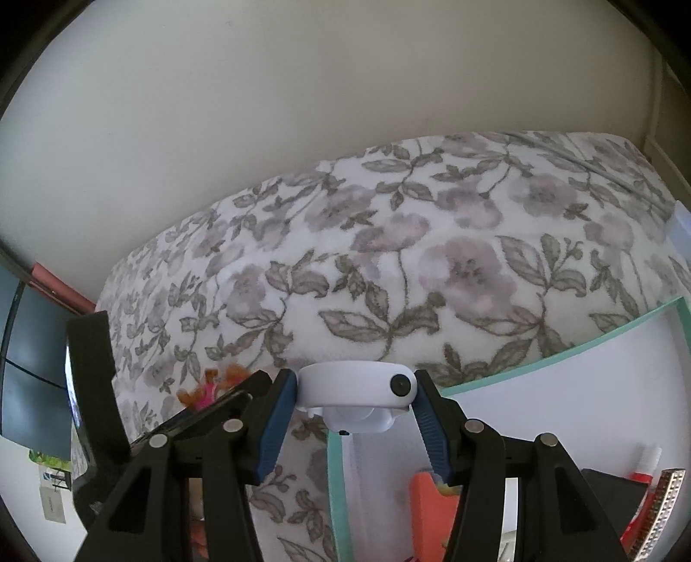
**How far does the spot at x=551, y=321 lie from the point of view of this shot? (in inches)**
~5.8 in

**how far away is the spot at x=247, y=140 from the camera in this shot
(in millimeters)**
~323 mm

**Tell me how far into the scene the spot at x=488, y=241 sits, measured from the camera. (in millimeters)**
~183 mm

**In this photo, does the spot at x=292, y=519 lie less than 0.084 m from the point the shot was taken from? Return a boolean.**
False

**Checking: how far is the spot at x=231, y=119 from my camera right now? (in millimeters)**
~291 mm

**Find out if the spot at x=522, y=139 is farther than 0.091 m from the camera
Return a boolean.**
True

